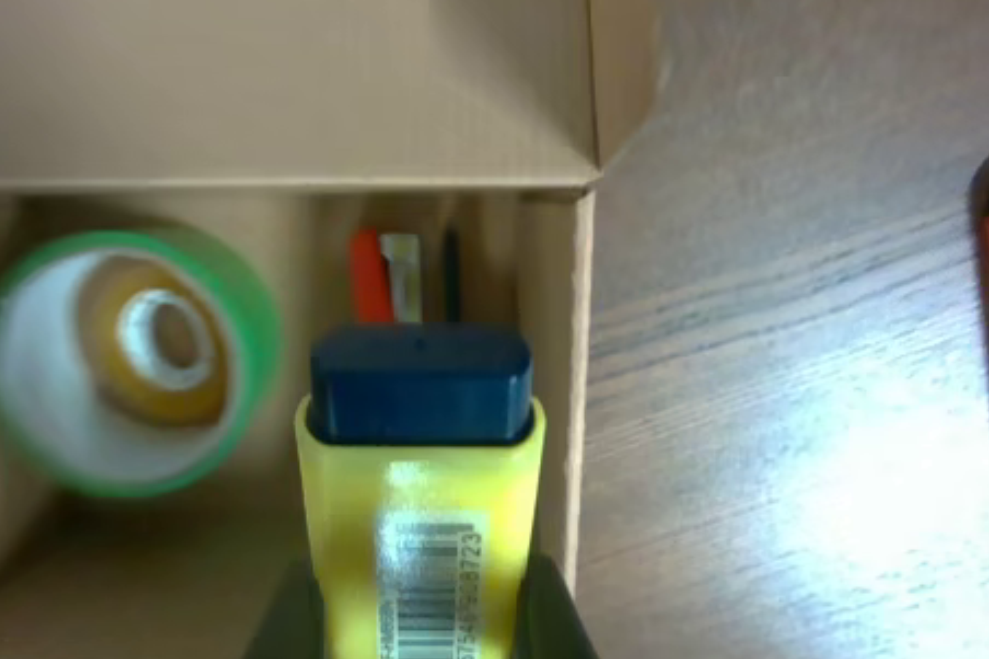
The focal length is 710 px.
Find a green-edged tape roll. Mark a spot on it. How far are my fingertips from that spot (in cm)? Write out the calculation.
Where the fingertips would meet: pixel (421, 589), depth ≈ 9.5 cm
Green-edged tape roll: pixel (114, 454), depth ≈ 25.8 cm
Forward = object depth − fingertip depth = 25.8 − 9.5 = 16.3 cm
Right of the fingertips ≈ -11.2 cm
Down from the fingertips ≈ 1.1 cm
Total distance = √(forward² + right² + down²) = √(16.3² + (-11.2)² + 1.1²) = 19.8 cm
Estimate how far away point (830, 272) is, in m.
0.28
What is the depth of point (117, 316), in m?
0.27
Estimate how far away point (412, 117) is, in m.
0.18
